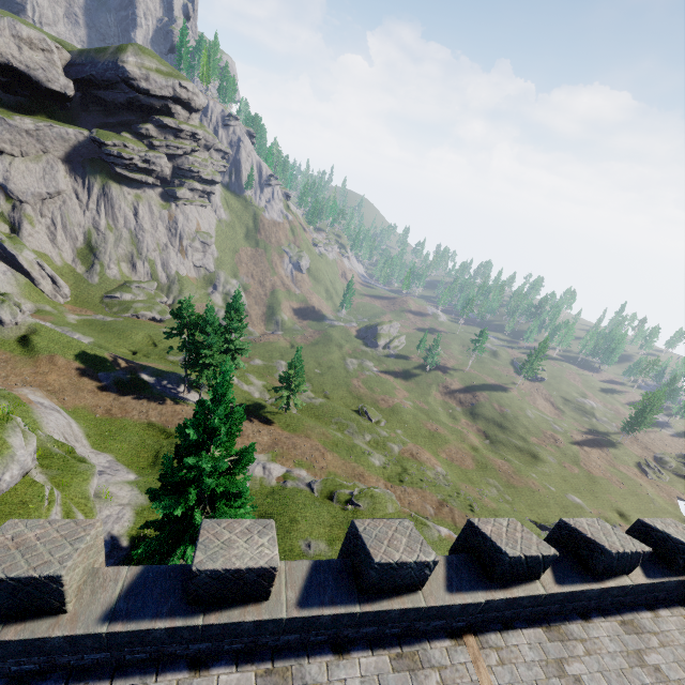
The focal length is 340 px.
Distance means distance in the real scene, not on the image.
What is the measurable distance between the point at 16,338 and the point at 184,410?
17896 mm

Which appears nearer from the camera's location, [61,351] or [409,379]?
[61,351]

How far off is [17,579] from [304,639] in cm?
462

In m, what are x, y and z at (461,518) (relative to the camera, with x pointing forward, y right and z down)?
(39.44, 13.74, 20.27)

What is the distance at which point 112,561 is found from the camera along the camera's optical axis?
18.5 m

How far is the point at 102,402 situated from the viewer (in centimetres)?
3516

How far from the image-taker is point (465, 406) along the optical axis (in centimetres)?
7731

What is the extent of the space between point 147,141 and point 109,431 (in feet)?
208

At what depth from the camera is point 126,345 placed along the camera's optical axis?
174 feet

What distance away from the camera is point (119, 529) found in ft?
67.2

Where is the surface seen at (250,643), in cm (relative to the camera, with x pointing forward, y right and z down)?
(600, -160, 528)

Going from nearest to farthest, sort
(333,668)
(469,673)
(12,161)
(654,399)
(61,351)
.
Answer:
(333,668) → (469,673) → (61,351) → (12,161) → (654,399)

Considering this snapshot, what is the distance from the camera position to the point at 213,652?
5.90m

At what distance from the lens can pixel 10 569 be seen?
15.3ft

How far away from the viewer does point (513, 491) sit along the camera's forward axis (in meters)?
51.5

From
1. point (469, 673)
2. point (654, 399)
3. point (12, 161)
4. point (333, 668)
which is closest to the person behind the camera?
point (333, 668)

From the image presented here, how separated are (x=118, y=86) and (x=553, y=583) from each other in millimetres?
87868

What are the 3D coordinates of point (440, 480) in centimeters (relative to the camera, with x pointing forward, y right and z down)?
(4628, 1323, 1858)

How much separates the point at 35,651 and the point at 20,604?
786 millimetres

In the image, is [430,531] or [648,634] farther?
[430,531]

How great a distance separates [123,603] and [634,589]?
11.1 m

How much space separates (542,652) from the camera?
7.33 metres

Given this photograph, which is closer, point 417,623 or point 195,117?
point 417,623
